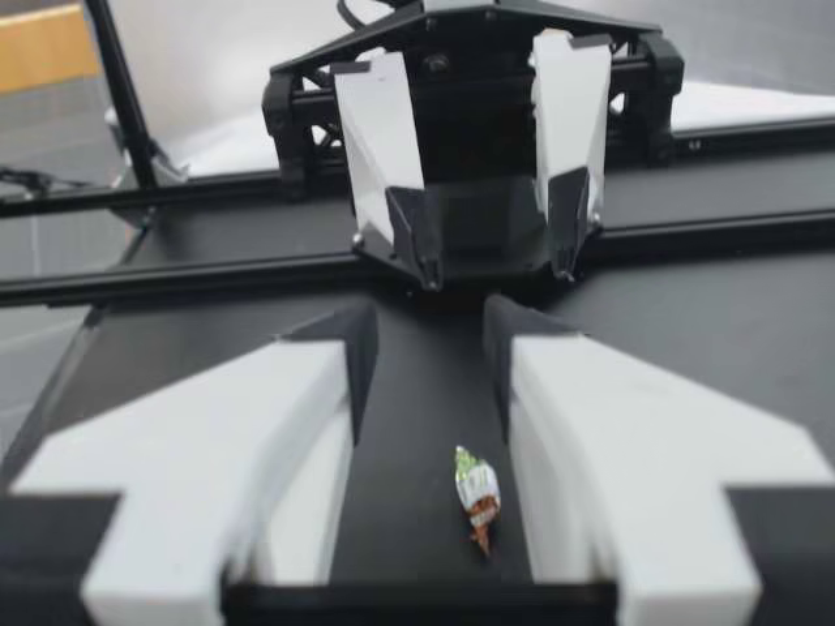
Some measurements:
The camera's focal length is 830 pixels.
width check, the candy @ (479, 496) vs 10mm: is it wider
yes
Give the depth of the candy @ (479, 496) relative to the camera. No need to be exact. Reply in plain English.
That's 447mm.
